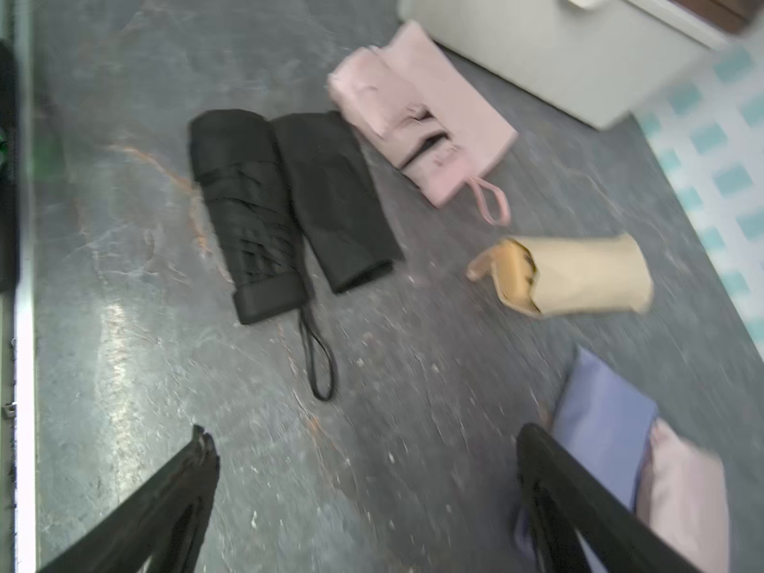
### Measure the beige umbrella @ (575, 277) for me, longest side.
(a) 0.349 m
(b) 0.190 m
(b) 0.190 m

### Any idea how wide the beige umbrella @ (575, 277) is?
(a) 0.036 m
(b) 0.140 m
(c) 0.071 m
(c) 0.071 m

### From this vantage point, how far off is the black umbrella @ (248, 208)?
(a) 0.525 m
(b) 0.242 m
(b) 0.242 m

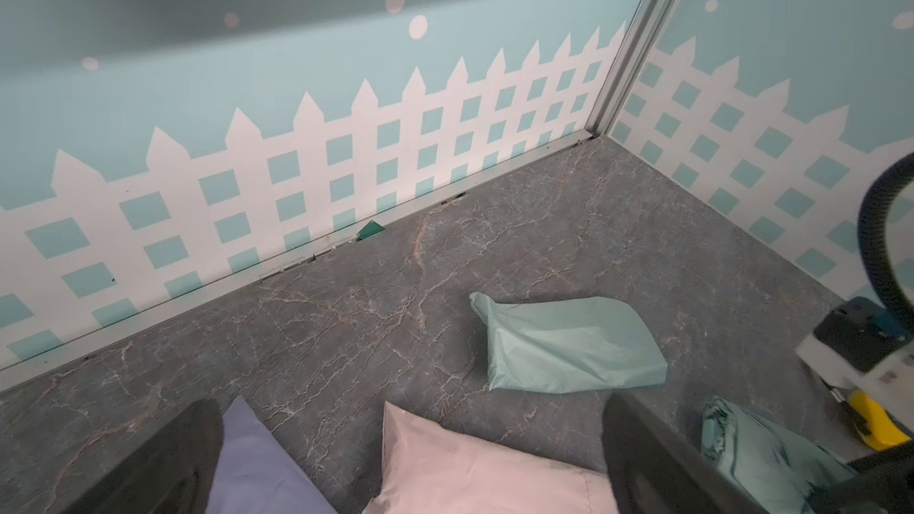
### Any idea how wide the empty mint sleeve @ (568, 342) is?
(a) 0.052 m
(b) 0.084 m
(b) 0.084 m

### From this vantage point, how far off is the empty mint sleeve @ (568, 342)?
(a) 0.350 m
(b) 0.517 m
(a) 0.350 m

